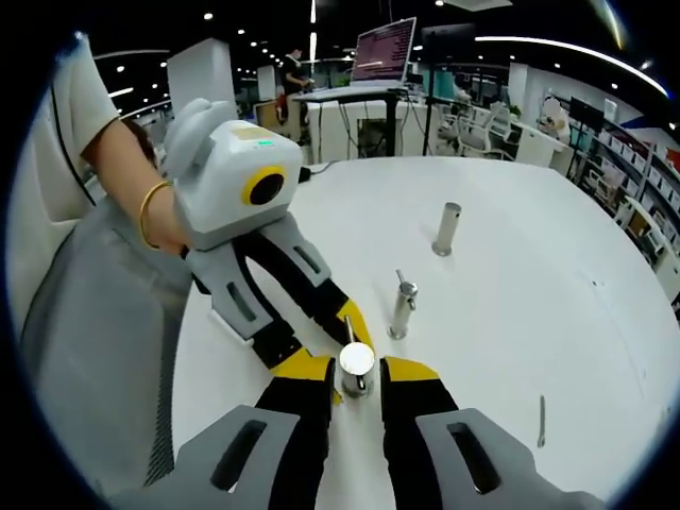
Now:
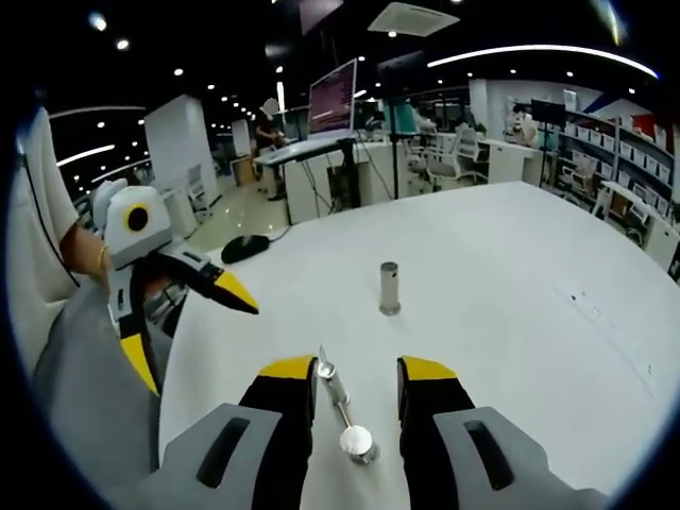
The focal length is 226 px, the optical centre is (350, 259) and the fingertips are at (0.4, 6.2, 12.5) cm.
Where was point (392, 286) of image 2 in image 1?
[451, 227]
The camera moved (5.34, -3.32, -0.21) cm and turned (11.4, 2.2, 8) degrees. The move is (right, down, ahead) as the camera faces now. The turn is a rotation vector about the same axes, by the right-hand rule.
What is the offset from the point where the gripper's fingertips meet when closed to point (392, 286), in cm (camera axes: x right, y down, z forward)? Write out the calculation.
In image 1: (451, 227)
Lens distortion: too large to triangulate
Depth by eye ≈ 24.3 cm
Right of the camera = (x - centre x) * depth / focal length = (392 - 350) * 24.3 / 226 = 4.5 cm
Down from the camera = (y - centre y) * depth / focal length = (286 - 259) * 24.3 / 226 = 2.9 cm
Offset = (right, down, depth) - fingertips = (4.5, 2.9, 24.3) - (0.4, 6.2, 12.5) = (4.1, -3.3, 11.8) cm
Between the fingers? no
